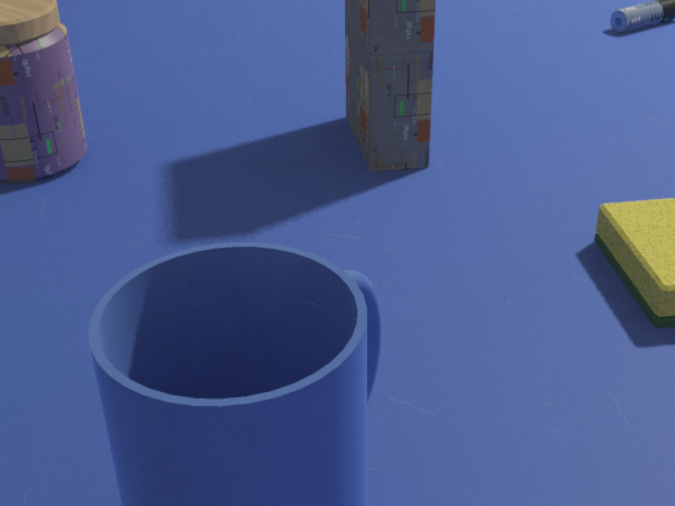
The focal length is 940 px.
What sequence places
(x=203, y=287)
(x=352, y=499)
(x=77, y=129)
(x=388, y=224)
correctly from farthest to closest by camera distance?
(x=77, y=129), (x=388, y=224), (x=203, y=287), (x=352, y=499)

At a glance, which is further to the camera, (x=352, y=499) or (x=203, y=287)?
(x=203, y=287)

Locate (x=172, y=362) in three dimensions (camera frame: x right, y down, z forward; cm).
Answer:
(-6.1, 4.0, 34.6)

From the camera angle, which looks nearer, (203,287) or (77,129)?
(203,287)

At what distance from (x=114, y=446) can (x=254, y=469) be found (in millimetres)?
50

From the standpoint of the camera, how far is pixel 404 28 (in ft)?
1.896

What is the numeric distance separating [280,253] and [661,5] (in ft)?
2.153

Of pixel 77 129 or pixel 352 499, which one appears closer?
pixel 352 499

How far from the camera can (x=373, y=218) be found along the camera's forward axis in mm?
576

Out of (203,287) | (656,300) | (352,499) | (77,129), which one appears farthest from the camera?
(77,129)

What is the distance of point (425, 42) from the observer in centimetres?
58.5

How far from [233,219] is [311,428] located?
31.4 cm

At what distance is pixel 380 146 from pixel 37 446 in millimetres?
304

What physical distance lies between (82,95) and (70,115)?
0.137 metres

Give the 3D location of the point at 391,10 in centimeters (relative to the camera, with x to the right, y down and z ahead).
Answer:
(3.3, -14.7, 57.0)

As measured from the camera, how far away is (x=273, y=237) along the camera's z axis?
0.558 meters

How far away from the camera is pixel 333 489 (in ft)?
0.976

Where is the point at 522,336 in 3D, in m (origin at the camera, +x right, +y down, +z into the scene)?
(0.093, 0.042, 0.472)

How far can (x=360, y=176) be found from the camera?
62.3 centimetres

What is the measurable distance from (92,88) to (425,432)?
47.2 centimetres

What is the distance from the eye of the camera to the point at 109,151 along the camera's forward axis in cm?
66.2

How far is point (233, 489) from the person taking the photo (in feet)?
0.910

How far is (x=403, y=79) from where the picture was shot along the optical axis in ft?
1.953
